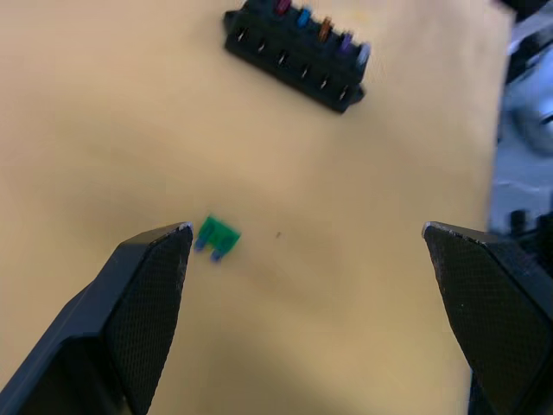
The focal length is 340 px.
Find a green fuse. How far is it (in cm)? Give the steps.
Pixel: (215, 235)
Edges: (199, 230), (231, 248)
Span in the image = √((231 − 199)² + (248 − 230)²) = 37 px
True span ≈ 1.7 cm
Distance from the camera = focal length × true span / span in the image = 340 × 1.7 / 37 = 15.6 cm
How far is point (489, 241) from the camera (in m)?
0.076
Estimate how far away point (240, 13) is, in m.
0.212
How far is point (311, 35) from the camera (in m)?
0.221
